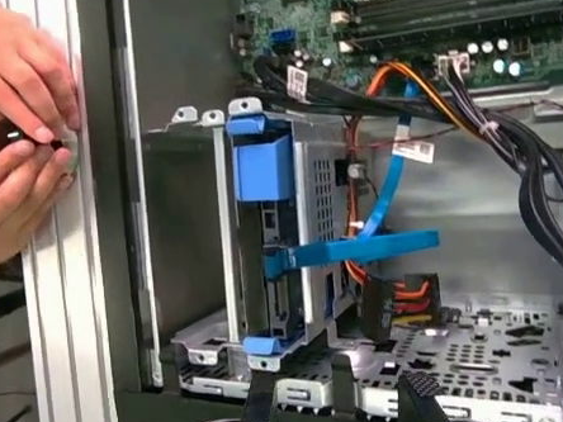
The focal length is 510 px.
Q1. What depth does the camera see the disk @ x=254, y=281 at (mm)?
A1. It's roughly 252 mm from the lens.

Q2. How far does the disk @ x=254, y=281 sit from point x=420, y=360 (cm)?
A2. About 10.1 cm apart.

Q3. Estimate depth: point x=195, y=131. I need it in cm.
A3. Around 26.4 cm.

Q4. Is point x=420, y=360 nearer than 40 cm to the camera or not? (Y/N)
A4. Y

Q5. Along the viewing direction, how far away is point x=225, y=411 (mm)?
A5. It's roughly 242 mm from the lens.

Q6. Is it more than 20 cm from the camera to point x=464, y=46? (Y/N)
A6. Y

